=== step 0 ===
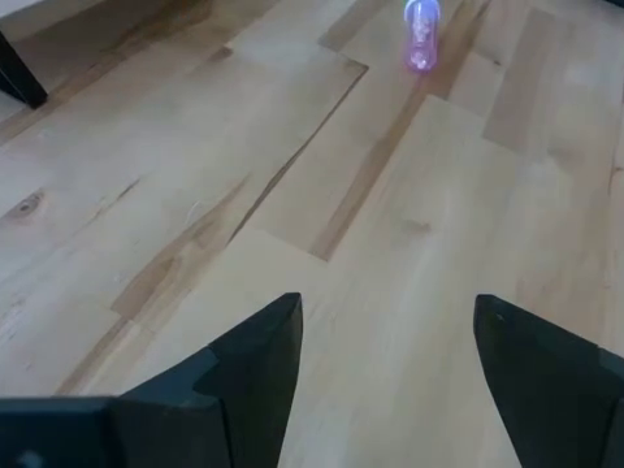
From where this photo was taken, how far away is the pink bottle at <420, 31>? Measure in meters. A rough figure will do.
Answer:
Somewhere near 0.30 meters.
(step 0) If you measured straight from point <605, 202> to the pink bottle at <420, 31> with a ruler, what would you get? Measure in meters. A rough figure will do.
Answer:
The distance is about 0.17 meters.
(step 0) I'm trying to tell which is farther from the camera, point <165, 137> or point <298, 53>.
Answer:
Point <298, 53>, I'd say.
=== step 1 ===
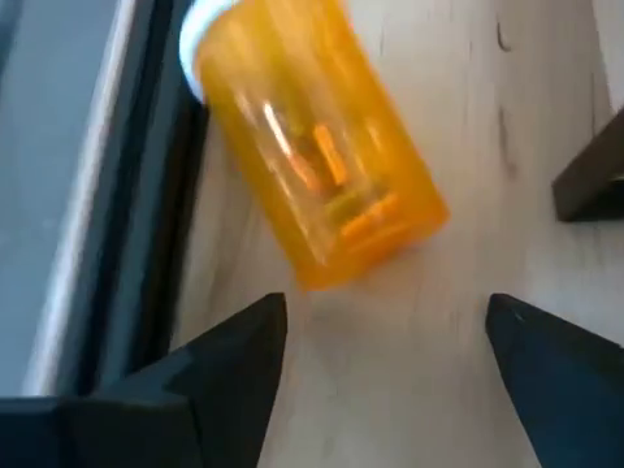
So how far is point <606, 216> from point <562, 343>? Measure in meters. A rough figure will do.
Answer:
Close to 0.04 meters.
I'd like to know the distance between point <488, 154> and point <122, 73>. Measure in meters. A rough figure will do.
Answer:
roughly 0.11 meters
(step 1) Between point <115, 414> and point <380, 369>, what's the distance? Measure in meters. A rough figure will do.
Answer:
Looks like 0.08 meters.
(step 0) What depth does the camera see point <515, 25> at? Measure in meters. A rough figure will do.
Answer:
Around 0.35 meters.
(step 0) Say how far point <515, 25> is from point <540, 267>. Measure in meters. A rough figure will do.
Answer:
0.25 meters
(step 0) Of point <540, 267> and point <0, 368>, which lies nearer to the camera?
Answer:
The nearer one is point <0, 368>.
